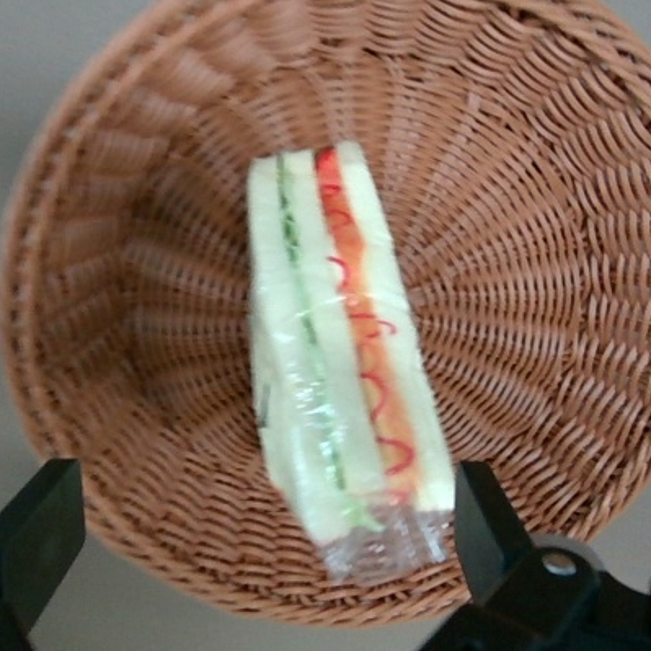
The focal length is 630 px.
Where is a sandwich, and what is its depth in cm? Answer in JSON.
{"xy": [341, 359], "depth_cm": 20.9}
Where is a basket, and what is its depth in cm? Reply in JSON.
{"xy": [578, 194], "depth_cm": 28.8}
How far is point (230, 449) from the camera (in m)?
0.30
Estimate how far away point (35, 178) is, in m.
0.22
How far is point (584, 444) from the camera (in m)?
0.30
